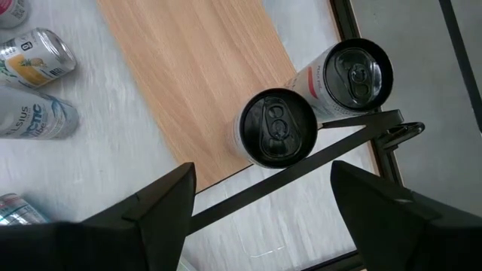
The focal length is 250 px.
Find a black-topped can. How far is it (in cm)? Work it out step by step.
Location: (343, 83)
Endpoints: (322, 53), (369, 111)
Span in pixels = sqrt((369 - 322)**2 + (111 - 53)**2) = 75 px
Actual span ~ 5.3 cm
Distance from the camera = focal length * actual span / span in pixels = 250 * 5.3 / 75 = 17.7 cm
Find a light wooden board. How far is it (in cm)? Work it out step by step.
Location: (206, 56)
Endpoints: (144, 97), (275, 33)
Span in pixels = sqrt((275 - 144)**2 + (97 - 33)**2) = 146 px
Actual span ~ 19.2 cm
Distance from the camera = focal length * actual span / span in pixels = 250 * 19.2 / 146 = 32.9 cm
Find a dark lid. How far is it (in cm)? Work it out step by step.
Location: (279, 128)
Endpoints: (278, 89), (278, 167)
Span in pixels = 167 - 89 = 78 px
Actual span ~ 5.2 cm
Distance from the camera = focal length * actual span / span in pixels = 250 * 5.2 / 78 = 16.7 cm
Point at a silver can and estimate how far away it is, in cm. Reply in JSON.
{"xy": [38, 59], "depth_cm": 28.2}
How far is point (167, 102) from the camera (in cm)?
30.8
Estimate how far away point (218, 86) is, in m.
0.317
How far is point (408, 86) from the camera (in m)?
1.328
